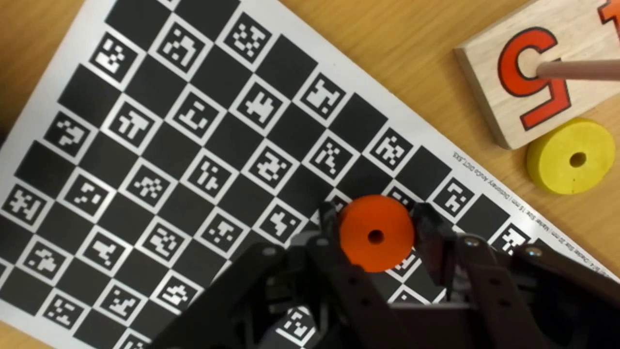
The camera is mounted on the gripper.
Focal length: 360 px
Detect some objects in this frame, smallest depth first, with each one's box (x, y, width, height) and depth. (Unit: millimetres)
wooden number block: [455, 0, 165, 149], 150 mm
yellow wooden disc: [527, 118, 88, 76], 170 mm

